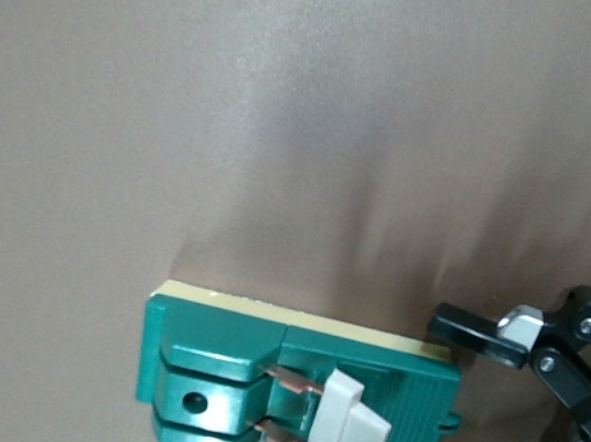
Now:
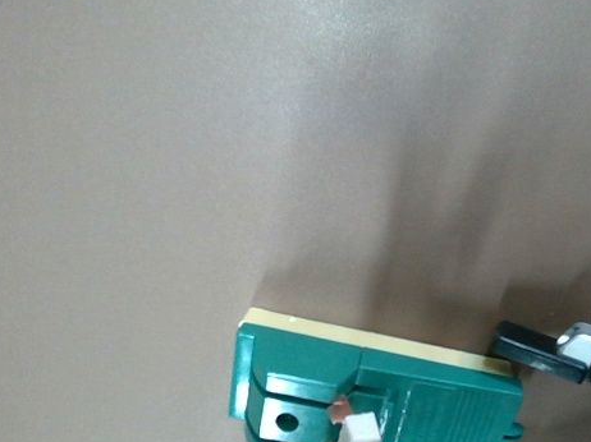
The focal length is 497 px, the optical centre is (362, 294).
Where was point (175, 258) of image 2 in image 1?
[82, 221]
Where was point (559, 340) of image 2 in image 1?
[500, 323]
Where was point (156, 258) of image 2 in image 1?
[60, 220]
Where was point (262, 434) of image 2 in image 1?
[167, 417]
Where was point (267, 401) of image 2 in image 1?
[173, 378]
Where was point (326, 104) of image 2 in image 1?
[256, 54]
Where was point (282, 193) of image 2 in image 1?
[204, 151]
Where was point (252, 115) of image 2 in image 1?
[173, 61]
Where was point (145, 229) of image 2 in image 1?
[47, 185]
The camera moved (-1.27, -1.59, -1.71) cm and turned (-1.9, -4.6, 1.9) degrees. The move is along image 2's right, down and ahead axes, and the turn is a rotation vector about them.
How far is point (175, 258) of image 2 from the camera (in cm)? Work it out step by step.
In image 1: (82, 221)
Lens distortion: small
Without the rotation = (82, 221) rotated by (1.9, 4.6, -1.9) degrees = (129, 216)
Shift in x = 129 - 175 = -46 px
Pixels from centre = 129 - 362 = -233 px
Depth = (focal length · move right - pixels from centre · move ahead) / shift = (497 · (-1.27) - (-233) · (-1.71)) / (-46) = (-631.19 - 398.43) / (-46) = -1029.62 / (-46) = 22.4 cm
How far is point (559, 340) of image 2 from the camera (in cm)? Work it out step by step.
In image 1: (500, 323)
Lens distortion: small
Without the rotation = (500, 323) rotated by (1.9, 4.6, -1.9) degrees = (544, 302)
Shift in y = 302 - 340 = -38 px
Pixels from centre = 302 - 294 = 8 px
Depth = (focal length · move down - pixels from centre · move ahead) / shift = (497 · (-1.59) - 8 · (-1.71)) / (-38) = (-790.23 - (-13.68)) / (-38) = -776.55 / (-38) = 20.4 cm
